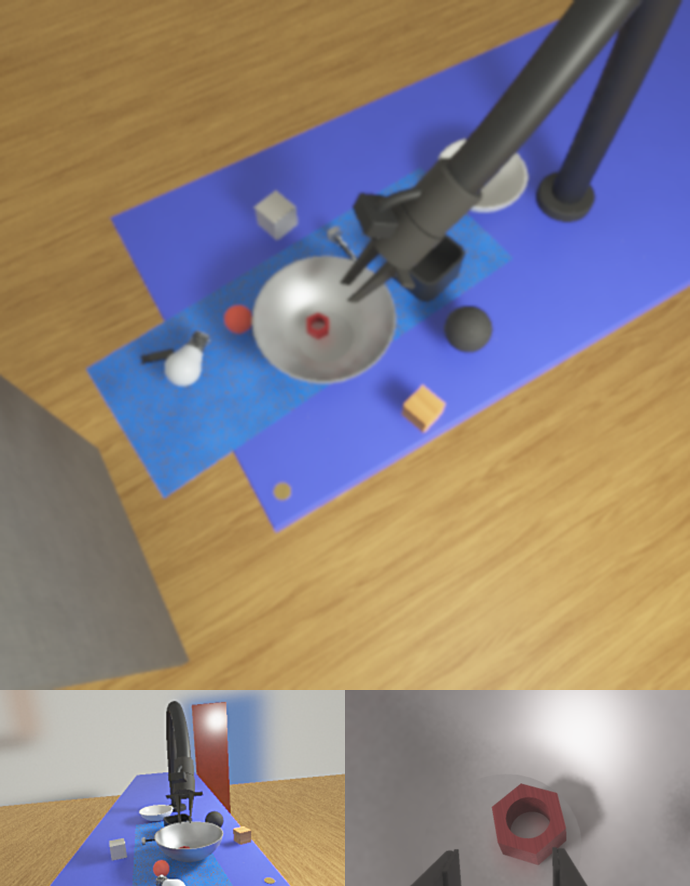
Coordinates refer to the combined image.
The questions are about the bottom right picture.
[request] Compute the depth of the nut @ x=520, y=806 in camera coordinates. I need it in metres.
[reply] 0.205m
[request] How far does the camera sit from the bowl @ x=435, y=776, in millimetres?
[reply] 225mm
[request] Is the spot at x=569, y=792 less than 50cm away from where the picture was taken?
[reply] yes
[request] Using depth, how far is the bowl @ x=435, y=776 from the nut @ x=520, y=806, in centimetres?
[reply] 5.3cm
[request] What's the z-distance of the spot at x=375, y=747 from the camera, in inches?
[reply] 8.3in
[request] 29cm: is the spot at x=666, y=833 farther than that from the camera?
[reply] no
